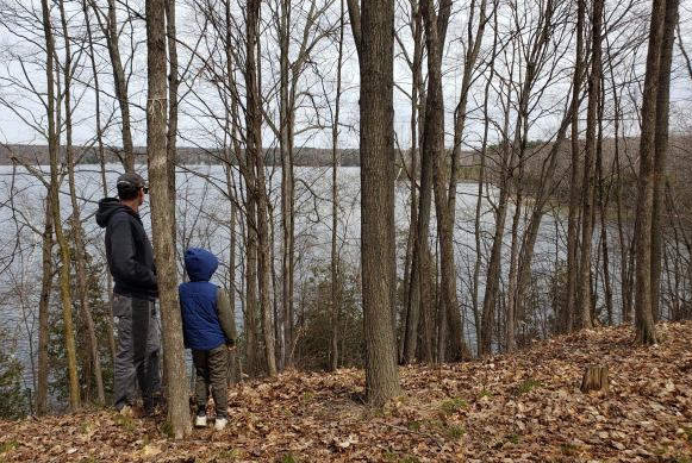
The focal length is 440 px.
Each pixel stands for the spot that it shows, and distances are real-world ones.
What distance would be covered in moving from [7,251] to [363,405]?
18874 millimetres

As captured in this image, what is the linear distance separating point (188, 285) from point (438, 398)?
9.91 feet

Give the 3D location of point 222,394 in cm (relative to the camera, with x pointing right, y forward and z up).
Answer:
(-122, 441, -160)

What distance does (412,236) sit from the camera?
11.9 m

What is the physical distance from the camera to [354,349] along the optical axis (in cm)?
2516

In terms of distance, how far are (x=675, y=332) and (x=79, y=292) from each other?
14089 millimetres

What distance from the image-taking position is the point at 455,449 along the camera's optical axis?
3.80 m

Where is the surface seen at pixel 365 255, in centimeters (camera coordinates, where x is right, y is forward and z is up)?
(20, 468, -25)

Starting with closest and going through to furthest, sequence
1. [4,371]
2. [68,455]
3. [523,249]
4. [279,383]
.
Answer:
[68,455], [279,383], [523,249], [4,371]

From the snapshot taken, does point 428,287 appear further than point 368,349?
Yes

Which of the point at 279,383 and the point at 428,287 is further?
the point at 428,287

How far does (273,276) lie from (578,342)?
11.7 m

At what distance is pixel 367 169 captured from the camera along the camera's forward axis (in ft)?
15.1

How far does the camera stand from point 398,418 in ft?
14.7

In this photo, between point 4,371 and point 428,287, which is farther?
point 4,371

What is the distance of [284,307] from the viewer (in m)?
13.7

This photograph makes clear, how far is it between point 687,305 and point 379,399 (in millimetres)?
23586

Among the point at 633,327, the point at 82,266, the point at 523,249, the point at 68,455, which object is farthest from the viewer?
the point at 523,249

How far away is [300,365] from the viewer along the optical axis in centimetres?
2264

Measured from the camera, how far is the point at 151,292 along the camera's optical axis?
4.68 meters

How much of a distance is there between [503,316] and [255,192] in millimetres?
19852

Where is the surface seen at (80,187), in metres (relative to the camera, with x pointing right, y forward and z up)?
(-9.89, 16.67, 1.65)

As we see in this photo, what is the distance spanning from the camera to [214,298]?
4.33 meters
